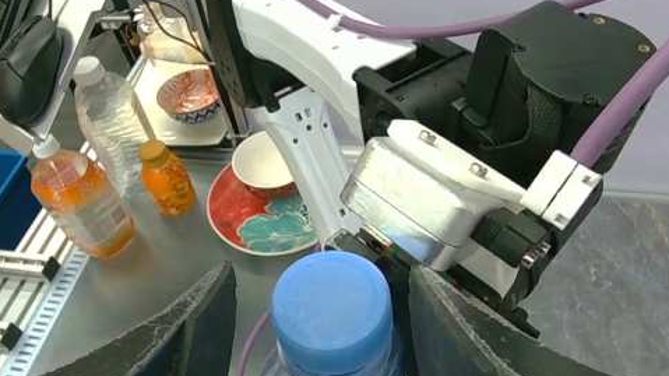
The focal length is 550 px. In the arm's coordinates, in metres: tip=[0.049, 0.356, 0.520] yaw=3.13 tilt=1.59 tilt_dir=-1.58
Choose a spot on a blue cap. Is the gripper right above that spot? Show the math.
Blue cap: at (333, 304)
Spot straight below the gripper: (323, 281)
Offset right in the picture ≈ 0.003 m
Offset up in the picture ≈ -0.010 m
Picture right, in the arm's axes = (cos(yaw), sin(yaw)) = (cos(3.13), sin(3.13)) = (-1.000, 0.012)
Picture up, in the arm's axes = (-sin(yaw), cos(yaw)) = (-0.012, -1.000)
Move = offset right · picture right + offset up · picture up = 0.003 · (-1.000, 0.012) + (-0.010) · (-0.012, -1.000) = (-0.003, 0.010) m
New position = tip + move = (0.049, 0.356) + (-0.003, 0.010) = (0.046, 0.366) m
Length of the move = √((-0.003)² + 0.010²) = 0.010 m
Lined up (within 0.02 m)? 0.010 < 0.02, so yes
